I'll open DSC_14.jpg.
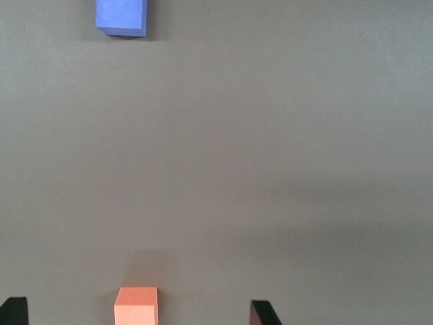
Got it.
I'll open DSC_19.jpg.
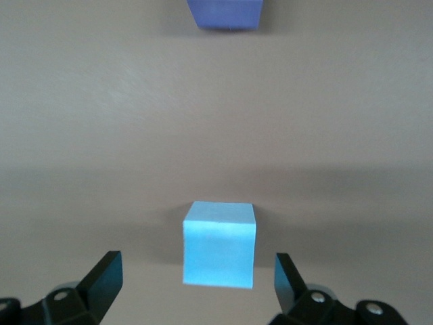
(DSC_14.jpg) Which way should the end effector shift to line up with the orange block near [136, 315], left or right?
For the orange block near [136, 315], it's left.

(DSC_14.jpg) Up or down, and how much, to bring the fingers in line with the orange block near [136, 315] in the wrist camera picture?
Estimate: 0.204 metres down.

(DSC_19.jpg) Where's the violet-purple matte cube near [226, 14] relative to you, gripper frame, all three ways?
Shift 0.019 metres right, 0.176 metres up and 0.072 metres forward.

